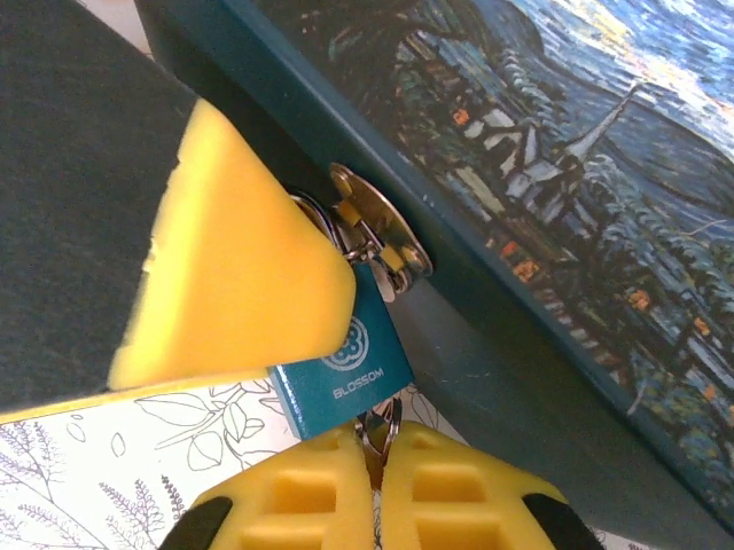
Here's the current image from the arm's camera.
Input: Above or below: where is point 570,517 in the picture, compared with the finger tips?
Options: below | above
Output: below
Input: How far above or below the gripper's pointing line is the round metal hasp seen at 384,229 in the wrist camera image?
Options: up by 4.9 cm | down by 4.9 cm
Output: up by 4.9 cm
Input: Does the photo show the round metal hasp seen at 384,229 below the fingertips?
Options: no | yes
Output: no
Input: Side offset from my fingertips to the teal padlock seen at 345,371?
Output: Left by 0.5 cm
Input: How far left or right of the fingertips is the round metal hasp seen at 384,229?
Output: Right by 0.1 cm
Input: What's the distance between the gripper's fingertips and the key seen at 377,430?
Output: 0.9 cm
